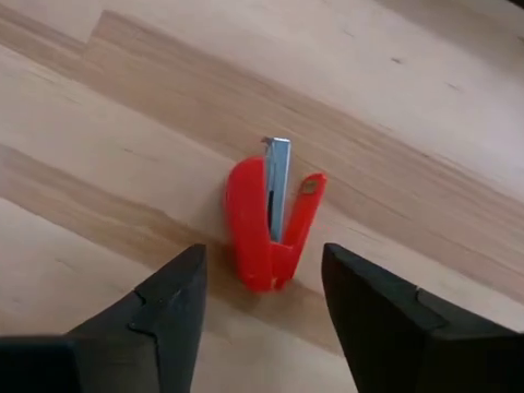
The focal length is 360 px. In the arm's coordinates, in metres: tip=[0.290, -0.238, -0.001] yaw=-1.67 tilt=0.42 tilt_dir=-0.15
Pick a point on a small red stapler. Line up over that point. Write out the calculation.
Small red stapler: pixel (270, 227)
Going straight down, the gripper lands at: (268, 257)
Error right in the picture ≈ 0.000 m
Error up in the picture ≈ 0.010 m
Picture right, in the arm's axes = (cos(yaw), sin(yaw)) = (cos(-1.67), sin(-1.67)) = (-0.099, -0.995)
Picture up, in the arm's axes = (-sin(yaw), cos(yaw)) = (0.995, -0.099)
Move = error right * picture right + error up * picture up = 0.000 * (-0.099, -0.995) + 0.010 * (0.995, -0.099) = (0.010, -0.001) m
Goal = tip + move = (0.290, -0.238) + (0.010, -0.001) = (0.300, -0.239) m
Distance to move = sqrt(0.010^2 + (-0.001)^2) = 0.010 m
Lined up to begin with (within 0.02 m)? 0.010 < 0.02, so yes
